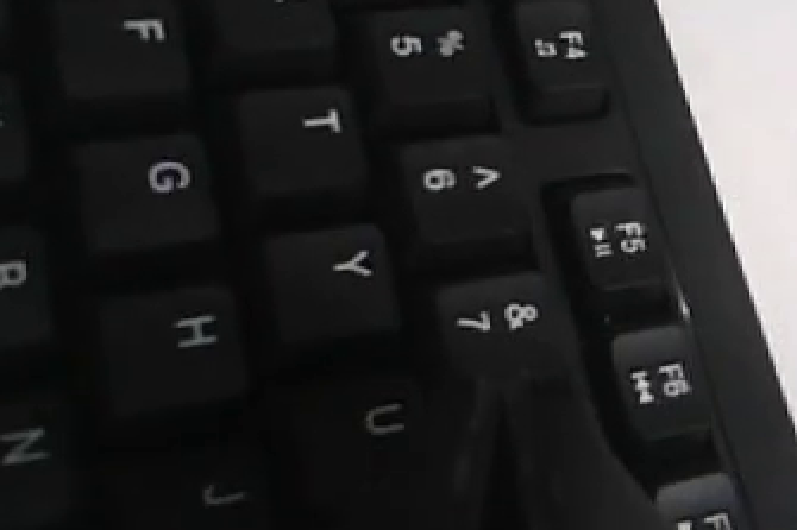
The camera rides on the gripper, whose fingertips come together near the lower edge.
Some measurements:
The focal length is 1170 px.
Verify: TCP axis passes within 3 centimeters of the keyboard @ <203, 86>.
Nope.
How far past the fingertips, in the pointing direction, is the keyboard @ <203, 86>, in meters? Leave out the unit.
0.04
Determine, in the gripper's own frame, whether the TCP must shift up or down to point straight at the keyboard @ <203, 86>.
up
